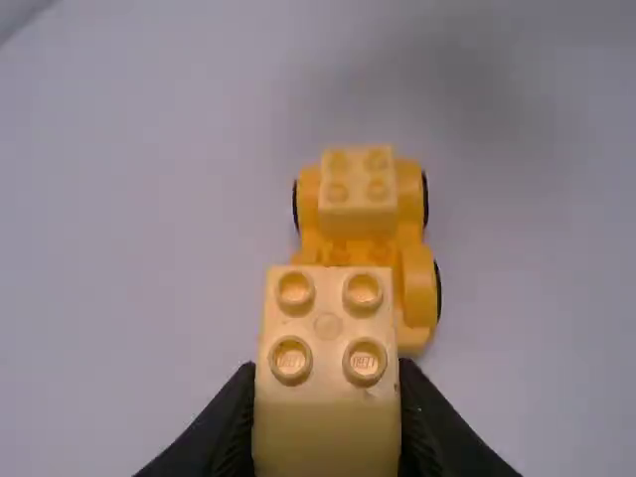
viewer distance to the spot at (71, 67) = 0.327 m
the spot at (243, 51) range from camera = 0.305 m
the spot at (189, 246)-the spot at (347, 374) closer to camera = the spot at (347, 374)
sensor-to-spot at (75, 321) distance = 0.184 m
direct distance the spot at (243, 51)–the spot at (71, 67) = 0.154 m
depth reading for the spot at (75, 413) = 0.159 m
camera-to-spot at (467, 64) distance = 0.261 m
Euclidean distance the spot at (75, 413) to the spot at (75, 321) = 0.045 m
